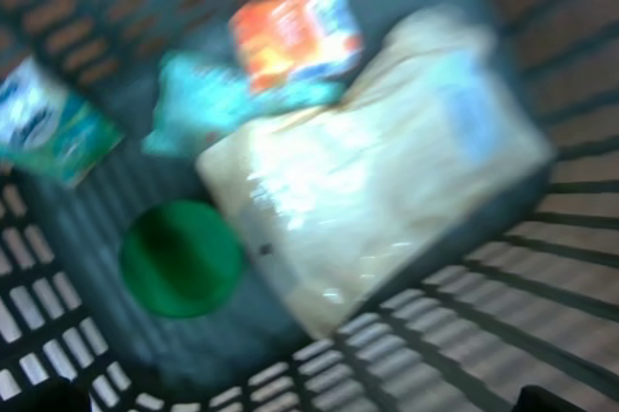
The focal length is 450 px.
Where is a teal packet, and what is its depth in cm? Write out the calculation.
Pixel: (36, 128)
Edges: (14, 164), (75, 93)
Apparent size = sqrt((75 - 14)**2 + (164 - 93)**2) = 94 px
Real size ~ 5.4 cm
Depth = focal length * real size / apparent size = 450 * 5.4 / 94 = 25.9 cm
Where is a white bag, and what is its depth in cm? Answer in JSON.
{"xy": [343, 183], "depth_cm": 29.1}
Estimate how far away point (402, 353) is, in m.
0.262
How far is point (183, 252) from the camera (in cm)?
24.4
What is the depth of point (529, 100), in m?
0.343
